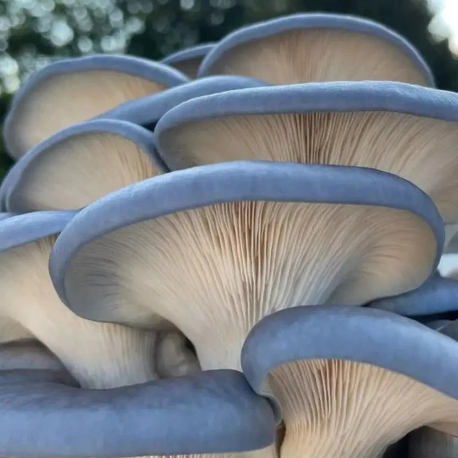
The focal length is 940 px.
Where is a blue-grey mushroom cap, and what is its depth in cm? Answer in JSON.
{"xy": [231, 191], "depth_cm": 21.8}
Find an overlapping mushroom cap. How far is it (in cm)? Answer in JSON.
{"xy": [245, 246], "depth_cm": 25.0}
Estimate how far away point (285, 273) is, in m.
0.26
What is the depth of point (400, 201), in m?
0.23
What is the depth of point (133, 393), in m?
0.23
